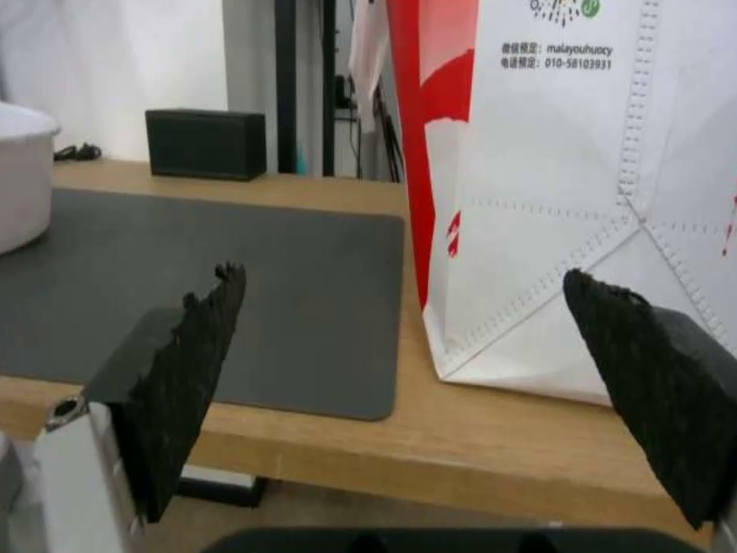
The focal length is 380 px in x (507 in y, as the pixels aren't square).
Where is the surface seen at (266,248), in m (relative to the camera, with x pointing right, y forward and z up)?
(-0.131, 0.497, 0.028)

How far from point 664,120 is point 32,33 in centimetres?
116.5

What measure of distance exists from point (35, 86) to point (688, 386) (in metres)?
1.206

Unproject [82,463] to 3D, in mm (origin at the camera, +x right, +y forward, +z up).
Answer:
(-50, 66, -24)

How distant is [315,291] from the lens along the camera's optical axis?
0.408 metres

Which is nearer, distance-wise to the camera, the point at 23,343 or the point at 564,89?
the point at 564,89

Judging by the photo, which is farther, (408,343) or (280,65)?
(280,65)

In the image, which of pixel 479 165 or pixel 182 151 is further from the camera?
pixel 182 151

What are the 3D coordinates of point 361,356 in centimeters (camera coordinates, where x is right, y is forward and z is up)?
(-0.6, 31.5, -5.0)

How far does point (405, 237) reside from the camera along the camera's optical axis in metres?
0.549

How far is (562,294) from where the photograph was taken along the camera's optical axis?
0.768ft

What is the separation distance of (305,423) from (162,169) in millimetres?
676

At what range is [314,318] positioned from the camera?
0.362 metres

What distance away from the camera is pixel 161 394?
85mm

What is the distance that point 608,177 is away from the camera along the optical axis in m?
0.215

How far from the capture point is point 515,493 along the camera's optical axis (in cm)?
22.9

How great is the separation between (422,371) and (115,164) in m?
0.861

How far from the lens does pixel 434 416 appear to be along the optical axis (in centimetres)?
26.3

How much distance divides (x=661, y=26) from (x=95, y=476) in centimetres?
26.8

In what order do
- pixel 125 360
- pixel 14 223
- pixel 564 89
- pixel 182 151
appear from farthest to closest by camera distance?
pixel 182 151 → pixel 14 223 → pixel 564 89 → pixel 125 360

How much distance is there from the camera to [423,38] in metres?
0.239

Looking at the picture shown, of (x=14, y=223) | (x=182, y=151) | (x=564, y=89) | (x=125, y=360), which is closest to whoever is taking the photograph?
(x=125, y=360)

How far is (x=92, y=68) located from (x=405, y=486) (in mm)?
1000
